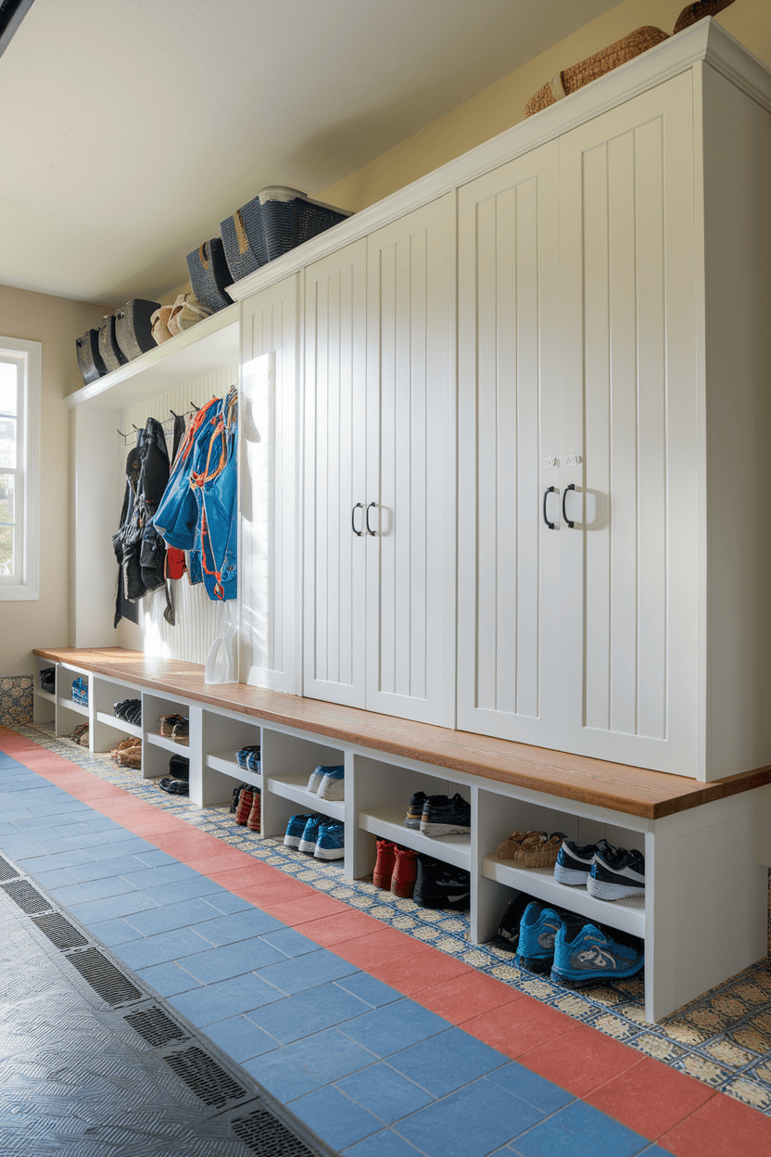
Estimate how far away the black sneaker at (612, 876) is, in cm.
195.2
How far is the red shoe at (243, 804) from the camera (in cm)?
336.3
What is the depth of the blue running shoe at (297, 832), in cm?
305.7
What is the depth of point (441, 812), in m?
2.447
